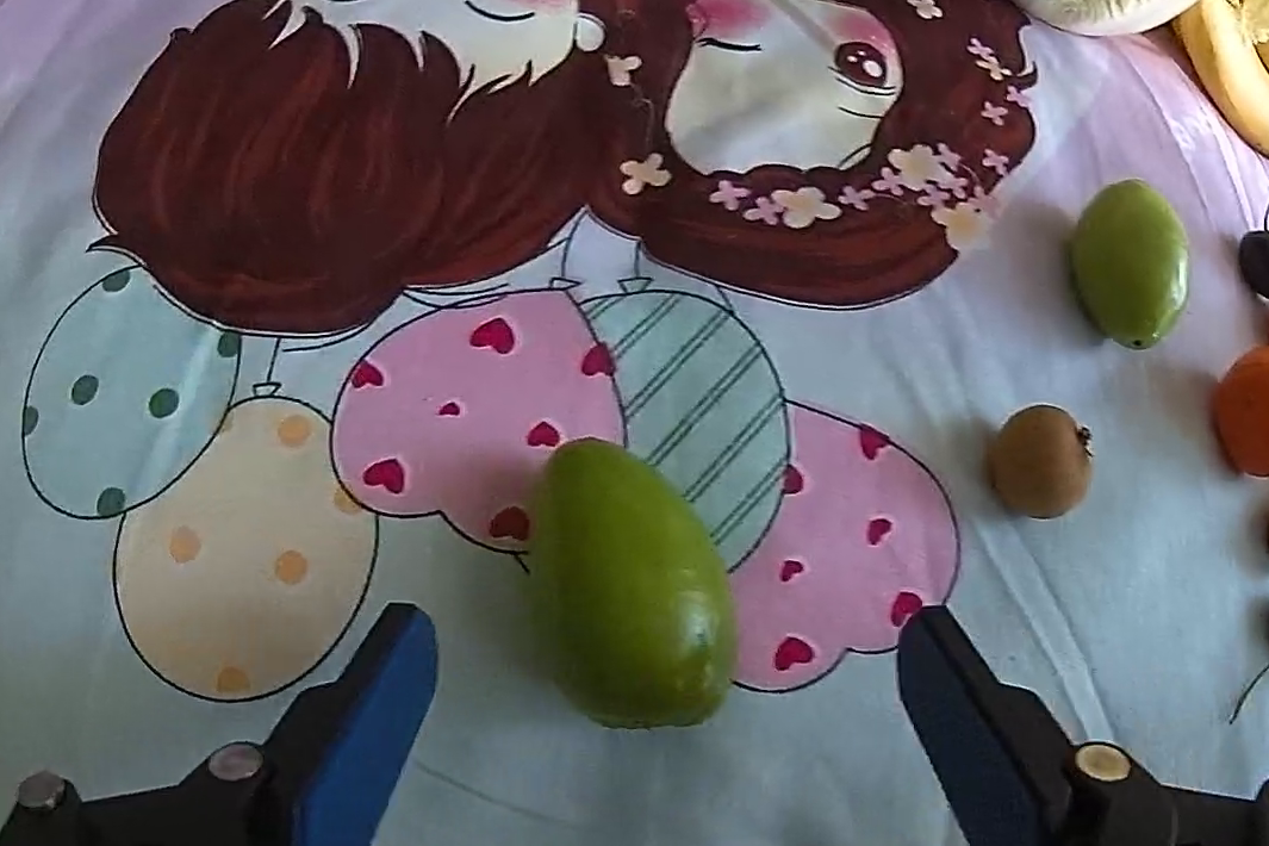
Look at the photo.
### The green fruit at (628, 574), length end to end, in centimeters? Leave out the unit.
5.2

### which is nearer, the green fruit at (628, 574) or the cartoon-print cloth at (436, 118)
green fruit

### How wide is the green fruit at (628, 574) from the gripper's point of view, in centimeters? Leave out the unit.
3.4

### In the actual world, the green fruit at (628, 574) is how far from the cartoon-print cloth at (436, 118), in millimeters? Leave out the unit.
130

